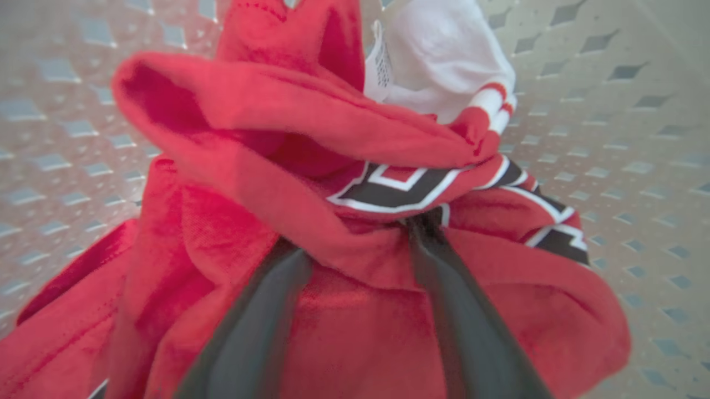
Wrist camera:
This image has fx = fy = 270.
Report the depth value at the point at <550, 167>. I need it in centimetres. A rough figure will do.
Approx. 12 cm.
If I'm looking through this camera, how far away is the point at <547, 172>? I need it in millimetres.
Approx. 126 mm.
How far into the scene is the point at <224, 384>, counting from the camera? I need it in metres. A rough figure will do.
Approx. 0.05 m.
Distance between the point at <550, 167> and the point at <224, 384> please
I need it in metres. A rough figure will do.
Approx. 0.14 m.
